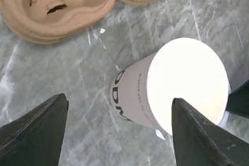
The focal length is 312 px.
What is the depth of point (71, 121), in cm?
33.2
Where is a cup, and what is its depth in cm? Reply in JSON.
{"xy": [171, 85], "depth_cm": 26.5}
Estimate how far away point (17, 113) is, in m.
0.308
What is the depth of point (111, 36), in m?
0.366
